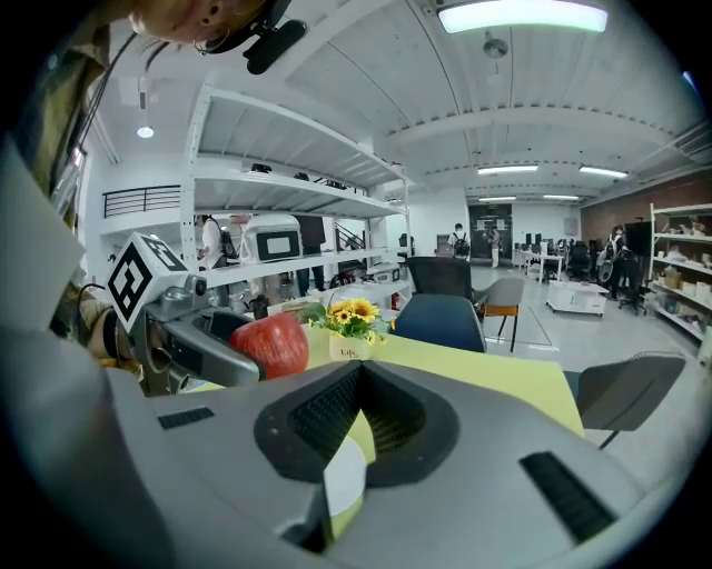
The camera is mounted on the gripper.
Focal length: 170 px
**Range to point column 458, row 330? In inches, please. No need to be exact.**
Around 25 inches

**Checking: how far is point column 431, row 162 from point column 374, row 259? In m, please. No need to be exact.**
Around 2.90 metres

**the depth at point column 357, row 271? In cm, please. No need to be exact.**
Around 244 centimetres

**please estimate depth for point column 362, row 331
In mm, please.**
Around 417 millimetres

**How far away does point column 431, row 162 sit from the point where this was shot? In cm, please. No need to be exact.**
Around 320 centimetres

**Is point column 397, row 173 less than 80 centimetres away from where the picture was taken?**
No

